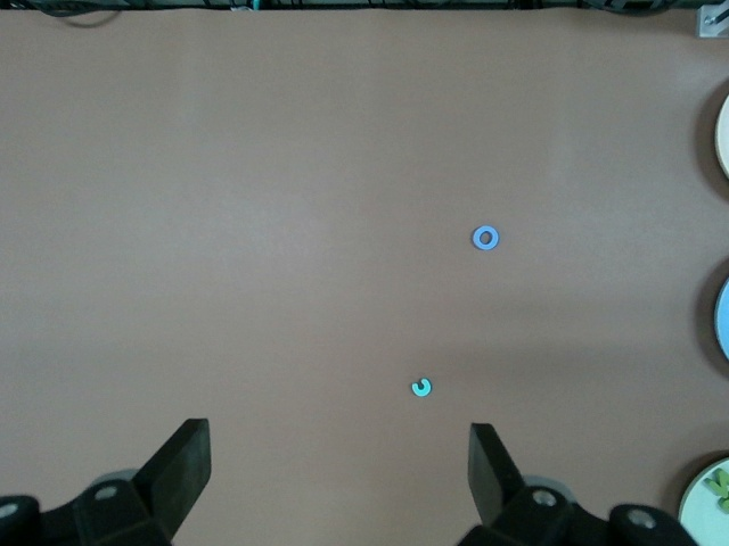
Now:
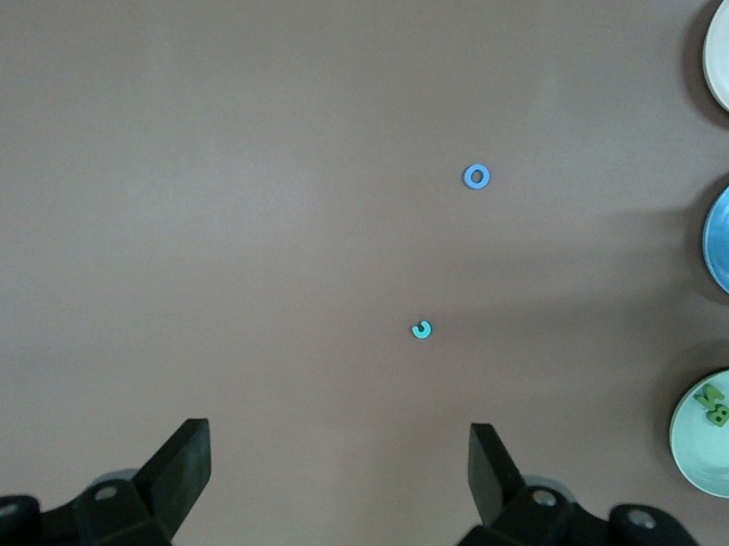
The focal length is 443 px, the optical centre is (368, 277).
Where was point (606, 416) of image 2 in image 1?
[610, 493]
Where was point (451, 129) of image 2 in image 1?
[463, 189]
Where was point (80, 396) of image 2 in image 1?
[72, 428]
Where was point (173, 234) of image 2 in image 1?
[182, 274]
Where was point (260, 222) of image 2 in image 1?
[268, 267]
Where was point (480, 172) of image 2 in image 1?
[489, 233]
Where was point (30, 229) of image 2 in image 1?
[45, 258]
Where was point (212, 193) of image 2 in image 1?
[224, 237]
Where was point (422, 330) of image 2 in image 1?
[421, 388]
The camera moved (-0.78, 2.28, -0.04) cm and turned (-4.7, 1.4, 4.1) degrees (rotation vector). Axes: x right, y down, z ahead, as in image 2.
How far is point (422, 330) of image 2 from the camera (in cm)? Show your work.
Match in image 1: (421, 388)
Lens distortion: small
Corrected for the turn = (421, 388) rotated by (4.7, -1.4, -4.1) degrees = (416, 346)
Disparity in y = 346 - 330 = 16 px
Pixels from centre = 346 - 277 = 69 px
Depth = (focal length × move down - pixels from centre × move ahead) / disparity = (443 × 2.28 - 69 × (-0.04)) / 16 = (1010.04 - (-2.76)) / 16 = 1012.8 / 16 = 63.3 cm
